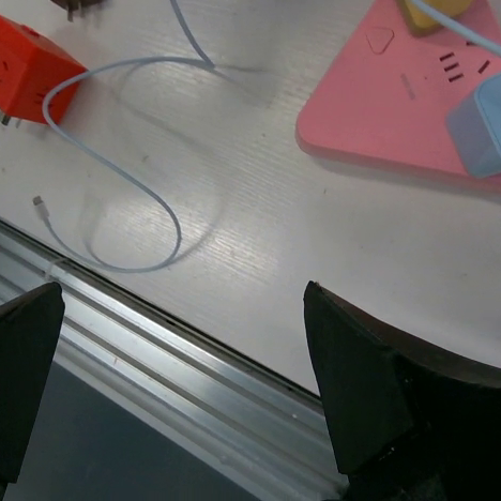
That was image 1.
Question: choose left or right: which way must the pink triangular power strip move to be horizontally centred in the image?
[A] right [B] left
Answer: [B]

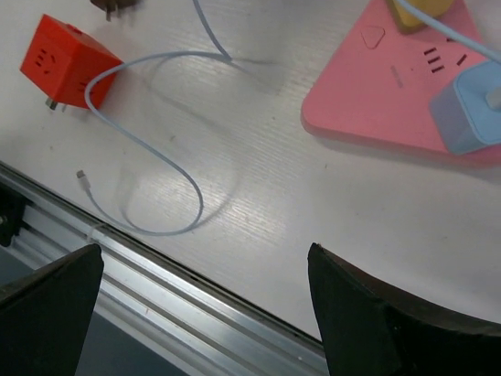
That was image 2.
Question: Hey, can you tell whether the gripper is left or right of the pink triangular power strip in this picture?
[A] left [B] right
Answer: [A]

